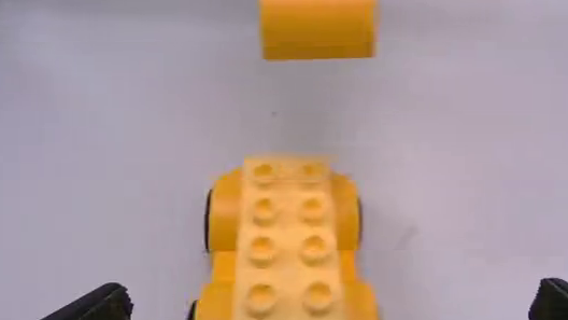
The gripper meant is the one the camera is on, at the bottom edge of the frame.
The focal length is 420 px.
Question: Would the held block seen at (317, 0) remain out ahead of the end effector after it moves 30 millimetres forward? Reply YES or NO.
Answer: YES

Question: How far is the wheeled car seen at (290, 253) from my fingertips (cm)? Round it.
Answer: 4 centimetres

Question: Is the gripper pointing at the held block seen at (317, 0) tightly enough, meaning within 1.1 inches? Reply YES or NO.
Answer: NO

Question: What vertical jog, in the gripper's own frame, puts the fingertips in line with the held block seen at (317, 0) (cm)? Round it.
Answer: up: 6 centimetres

